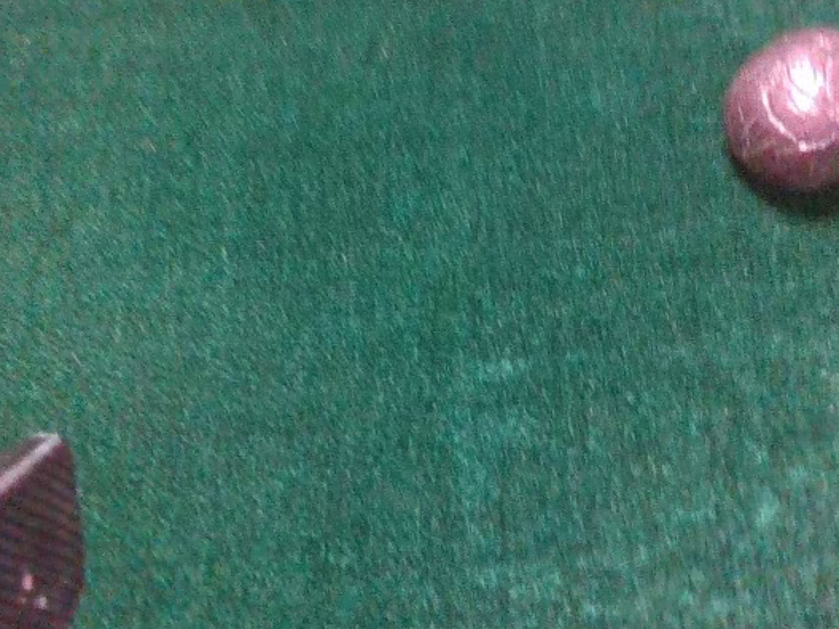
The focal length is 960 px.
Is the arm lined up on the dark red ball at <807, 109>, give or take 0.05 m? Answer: no
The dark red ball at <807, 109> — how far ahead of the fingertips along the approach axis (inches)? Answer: ~9.7 in
